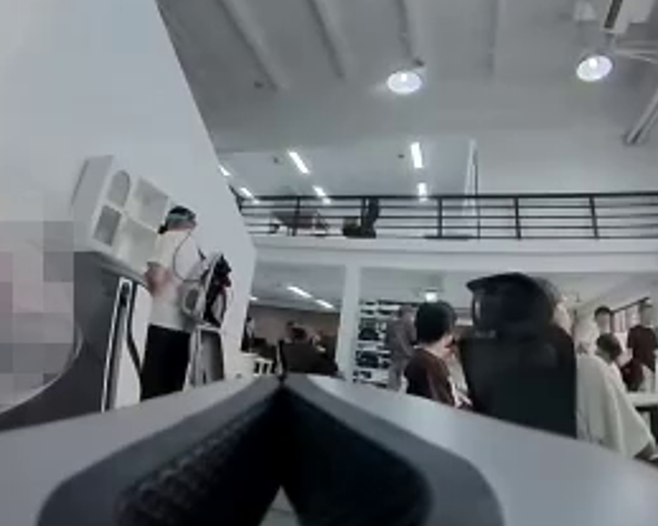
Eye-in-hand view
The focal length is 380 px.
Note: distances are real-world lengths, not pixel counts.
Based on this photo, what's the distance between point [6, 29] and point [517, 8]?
21.0 ft
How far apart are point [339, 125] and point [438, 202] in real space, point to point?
7.9 ft
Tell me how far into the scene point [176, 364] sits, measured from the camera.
6.9 ft
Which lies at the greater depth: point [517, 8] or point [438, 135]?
Point [438, 135]
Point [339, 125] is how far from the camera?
23.3 ft
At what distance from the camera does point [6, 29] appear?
3.0 ft
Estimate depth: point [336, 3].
17.6 ft
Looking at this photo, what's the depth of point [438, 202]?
21.5 ft
